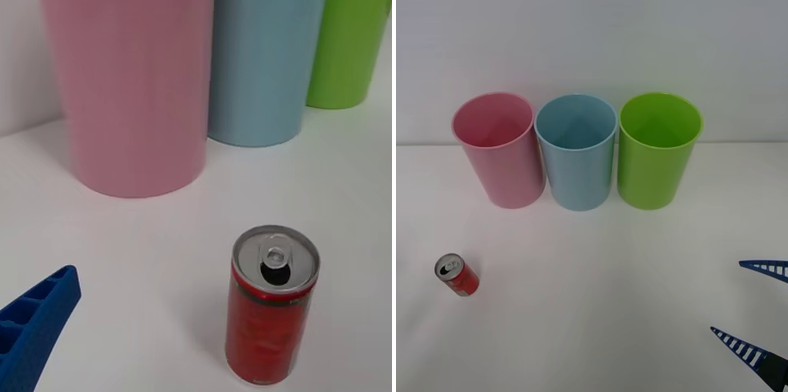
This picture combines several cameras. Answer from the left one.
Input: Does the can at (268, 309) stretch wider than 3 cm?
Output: yes
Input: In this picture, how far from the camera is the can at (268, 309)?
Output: 24.2 cm
